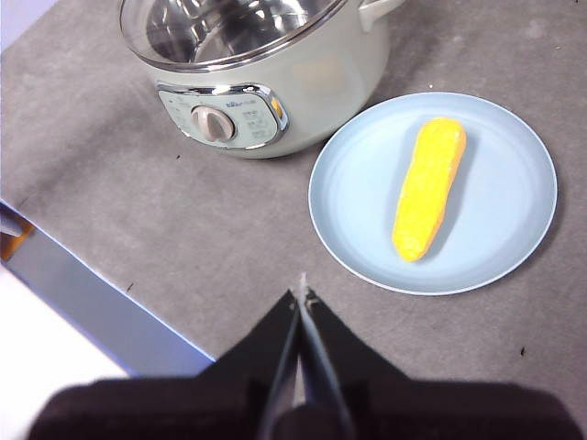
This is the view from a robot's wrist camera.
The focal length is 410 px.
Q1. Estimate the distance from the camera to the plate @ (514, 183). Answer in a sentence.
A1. From the viewpoint of this photo, the plate @ (514, 183) is 351 mm away.

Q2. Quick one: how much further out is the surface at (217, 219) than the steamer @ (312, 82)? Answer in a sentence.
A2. The depth of the surface at (217, 219) exceeds that of the steamer @ (312, 82) by 72 mm.

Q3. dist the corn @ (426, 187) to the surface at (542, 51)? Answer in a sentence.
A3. Measured in 3D, the distance from the corn @ (426, 187) to the surface at (542, 51) is 215 mm.

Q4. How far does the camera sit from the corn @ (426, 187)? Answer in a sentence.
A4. Looking through the camera, the corn @ (426, 187) is about 335 mm away.

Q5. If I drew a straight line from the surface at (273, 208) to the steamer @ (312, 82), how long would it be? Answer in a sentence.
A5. A string stretched from the surface at (273, 208) to the steamer @ (312, 82) would measure 127 mm.

